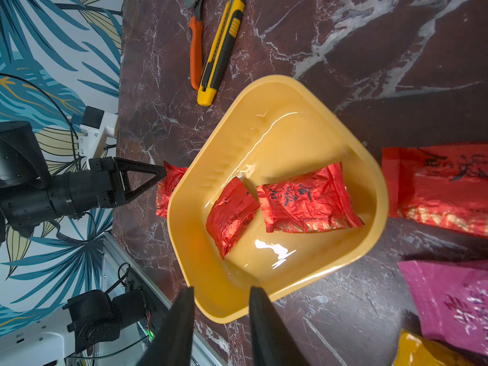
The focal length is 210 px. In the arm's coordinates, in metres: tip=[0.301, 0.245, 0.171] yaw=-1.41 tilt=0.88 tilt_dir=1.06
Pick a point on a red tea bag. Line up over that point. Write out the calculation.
Red tea bag: at (305, 203)
Going straight down, the gripper lands at: (326, 239)
Error right in the picture ≈ -0.010 m
Error up in the picture ≈ 0.035 m
Picture right, in the arm's axes = (cos(yaw), sin(yaw)) = (cos(-1.41), sin(-1.41)) = (0.160, -0.987)
Picture up, in the arm's axes = (-sin(yaw), cos(yaw)) = (0.987, 0.160)
Move = error right * picture right + error up * picture up = -0.010 * (0.160, -0.987) + 0.035 * (0.987, 0.160) = (0.033, 0.015) m
Target = tip + move = (0.301, 0.245) + (0.033, 0.015) = (0.334, 0.260) m
Distance to move = sqrt(0.033^2 + 0.015^2) = 0.036 m
Lined up before moving (within 0.02 m)? 0.036 >= 0.02, so no
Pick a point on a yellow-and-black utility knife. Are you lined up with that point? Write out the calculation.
Yellow-and-black utility knife: at (224, 41)
Going straight down, the gripper lands at: (326, 239)
Error right in the picture ≈ -0.122 m
Error up in the picture ≈ 0.238 m
Picture right, in the arm's axes = (cos(yaw), sin(yaw)) = (cos(-1.41), sin(-1.41)) = (0.160, -0.987)
Picture up, in the arm's axes = (-sin(yaw), cos(yaw)) = (0.987, 0.160)
Move = error right * picture right + error up * picture up = -0.122 * (0.160, -0.987) + 0.238 * (0.987, 0.160) = (0.215, 0.158) m
Target = tip + move = (0.301, 0.245) + (0.215, 0.158) = (0.516, 0.403) m
Distance to move = sqrt(0.215^2 + 0.158^2) = 0.267 m
Lined up (within 0.02 m)? 0.267 >= 0.02, so no
